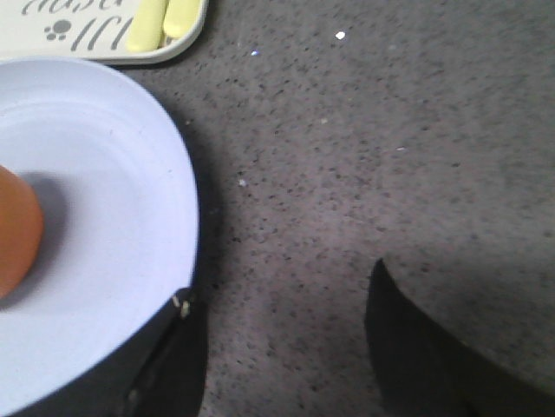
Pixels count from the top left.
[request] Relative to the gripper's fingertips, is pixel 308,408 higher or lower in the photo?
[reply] Lower.
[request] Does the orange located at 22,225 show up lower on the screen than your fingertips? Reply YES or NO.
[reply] NO.
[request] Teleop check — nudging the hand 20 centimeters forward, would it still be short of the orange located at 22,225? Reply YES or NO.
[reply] NO.
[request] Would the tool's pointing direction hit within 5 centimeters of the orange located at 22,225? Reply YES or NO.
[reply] NO.
